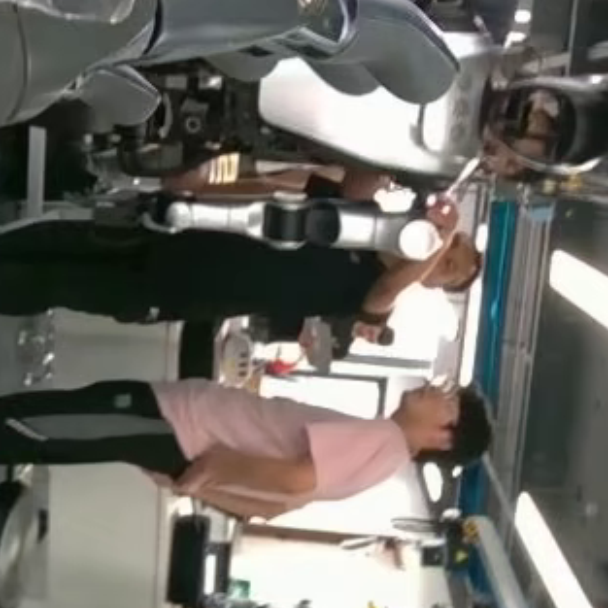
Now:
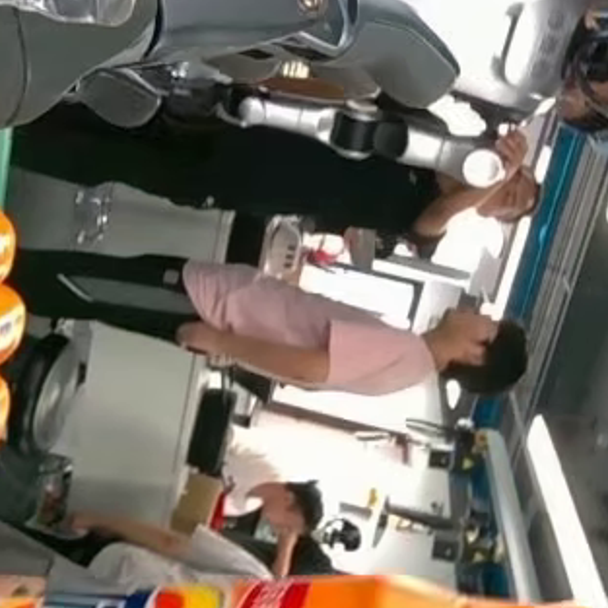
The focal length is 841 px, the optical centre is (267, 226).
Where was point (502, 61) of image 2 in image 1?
[419, 129]
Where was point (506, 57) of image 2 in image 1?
[422, 125]
